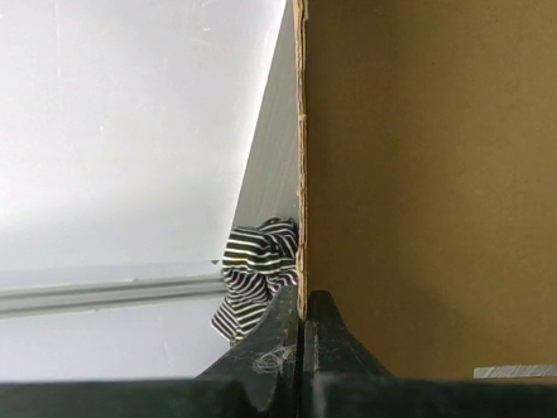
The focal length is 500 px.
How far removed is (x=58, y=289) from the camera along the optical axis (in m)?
0.762

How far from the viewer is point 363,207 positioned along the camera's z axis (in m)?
0.172

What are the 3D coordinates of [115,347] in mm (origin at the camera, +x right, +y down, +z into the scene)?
(-242, 207, 737)

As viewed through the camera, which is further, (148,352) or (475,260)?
(148,352)

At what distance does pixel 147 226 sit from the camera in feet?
2.464

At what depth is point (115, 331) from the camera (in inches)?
29.86

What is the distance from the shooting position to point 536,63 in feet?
0.573

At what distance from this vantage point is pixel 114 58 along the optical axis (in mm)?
579

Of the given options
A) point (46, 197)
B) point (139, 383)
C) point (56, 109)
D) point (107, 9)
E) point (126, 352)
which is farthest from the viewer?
point (126, 352)

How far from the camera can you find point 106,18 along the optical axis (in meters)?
0.549

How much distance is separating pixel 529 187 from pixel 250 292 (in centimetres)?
42.0

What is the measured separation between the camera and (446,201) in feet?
0.569

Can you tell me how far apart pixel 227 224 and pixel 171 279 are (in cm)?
14.0

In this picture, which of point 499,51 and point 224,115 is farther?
point 224,115

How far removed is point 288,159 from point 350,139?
399mm

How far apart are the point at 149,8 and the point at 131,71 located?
0.076 metres

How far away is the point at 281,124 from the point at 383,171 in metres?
0.427

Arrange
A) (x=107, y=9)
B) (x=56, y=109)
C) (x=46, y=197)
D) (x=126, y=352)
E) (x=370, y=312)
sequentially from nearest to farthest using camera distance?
1. (x=370, y=312)
2. (x=107, y=9)
3. (x=56, y=109)
4. (x=46, y=197)
5. (x=126, y=352)

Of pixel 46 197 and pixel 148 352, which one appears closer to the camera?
pixel 46 197

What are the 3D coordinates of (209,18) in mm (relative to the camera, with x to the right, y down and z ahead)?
(-78, -217, 581)

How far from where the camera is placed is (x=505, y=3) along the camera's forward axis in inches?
6.88

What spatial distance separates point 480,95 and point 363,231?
0.064 m

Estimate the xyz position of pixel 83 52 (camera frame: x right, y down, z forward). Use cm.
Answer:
(-21.4, -17.2, 56.4)
